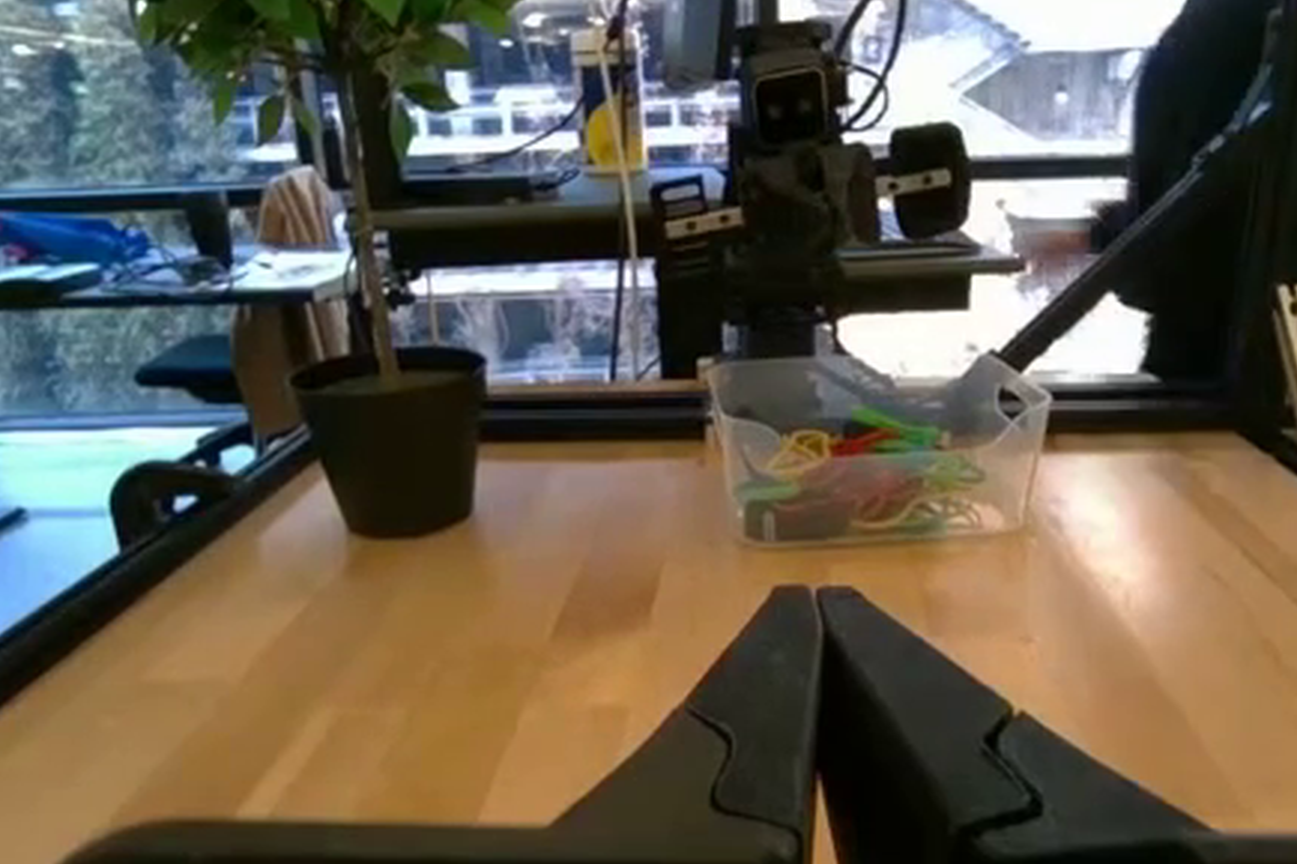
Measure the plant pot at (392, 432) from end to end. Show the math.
Physical size ≈ 9.6 cm
Opposite edges: (317, 454), (477, 434)
Size in the image = √((477 - 317)² + (454 - 434)²) = 161 px
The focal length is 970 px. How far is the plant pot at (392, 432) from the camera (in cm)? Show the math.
Depth = focal length · physical size / size in the image = 970 · 9.6 / 161 = 57.8 cm
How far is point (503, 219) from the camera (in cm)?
117.8
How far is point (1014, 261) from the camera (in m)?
1.123
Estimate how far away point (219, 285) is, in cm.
193.3
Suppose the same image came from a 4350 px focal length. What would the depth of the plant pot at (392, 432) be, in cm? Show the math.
Depth = focal length · physical size / size in the image = 4350 · 9.6 / 161 = 259.4 cm
